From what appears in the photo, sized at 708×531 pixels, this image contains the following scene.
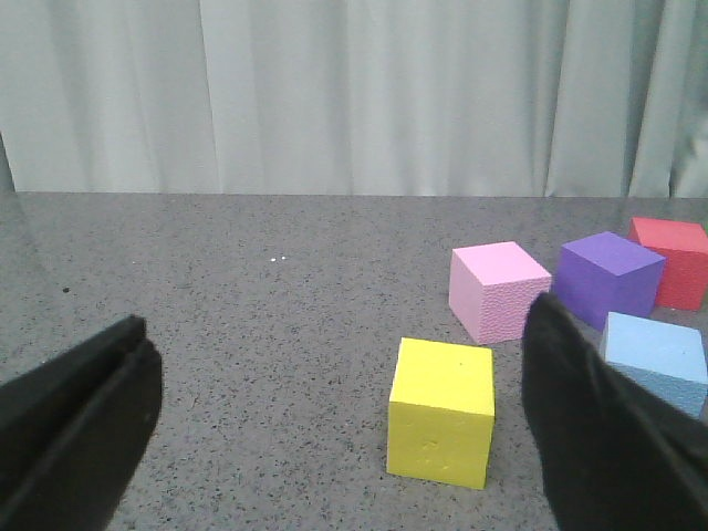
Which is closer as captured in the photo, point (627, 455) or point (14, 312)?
point (627, 455)

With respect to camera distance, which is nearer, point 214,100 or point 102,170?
point 214,100

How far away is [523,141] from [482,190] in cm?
8.4

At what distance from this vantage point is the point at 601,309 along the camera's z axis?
46.3 centimetres

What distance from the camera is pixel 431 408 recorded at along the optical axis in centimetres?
31.4

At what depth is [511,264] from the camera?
457mm

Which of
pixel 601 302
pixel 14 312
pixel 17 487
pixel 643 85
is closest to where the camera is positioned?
pixel 17 487

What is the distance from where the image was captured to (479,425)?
1.025 feet

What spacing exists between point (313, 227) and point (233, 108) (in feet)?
0.64

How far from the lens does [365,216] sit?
0.69m

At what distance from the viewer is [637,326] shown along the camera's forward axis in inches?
15.05

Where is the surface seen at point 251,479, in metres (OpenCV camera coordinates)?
(-0.065, 0.151, 0.345)

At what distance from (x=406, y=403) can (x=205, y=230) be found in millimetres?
420

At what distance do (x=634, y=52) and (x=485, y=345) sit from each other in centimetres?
43.5

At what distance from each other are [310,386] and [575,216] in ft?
1.41

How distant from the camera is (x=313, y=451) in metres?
0.36

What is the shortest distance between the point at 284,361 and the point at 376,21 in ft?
1.42

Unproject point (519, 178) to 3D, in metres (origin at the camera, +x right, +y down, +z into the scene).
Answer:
(0.222, -0.084, 0.735)

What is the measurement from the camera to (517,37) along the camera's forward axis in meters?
0.66

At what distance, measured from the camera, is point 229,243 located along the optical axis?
2.065ft

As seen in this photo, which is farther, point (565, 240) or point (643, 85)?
point (643, 85)

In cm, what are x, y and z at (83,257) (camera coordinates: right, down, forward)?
(-30.2, 1.8, 60.8)

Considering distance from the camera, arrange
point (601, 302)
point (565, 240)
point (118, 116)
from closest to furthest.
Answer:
point (601, 302), point (565, 240), point (118, 116)
